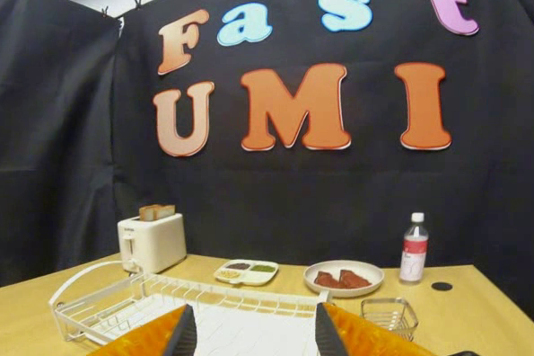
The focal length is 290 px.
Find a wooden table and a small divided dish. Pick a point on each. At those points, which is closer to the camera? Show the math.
Wooden table: at (477, 329), depth: about 32.3 cm
Small divided dish: at (246, 271), depth: about 70.2 cm
Compare the depths: 32.3 < 70.2
Closer to the camera: wooden table
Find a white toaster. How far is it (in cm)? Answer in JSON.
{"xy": [152, 242], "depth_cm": 68.5}
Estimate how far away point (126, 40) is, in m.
1.17
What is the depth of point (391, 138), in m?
0.73
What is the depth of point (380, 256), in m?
0.75
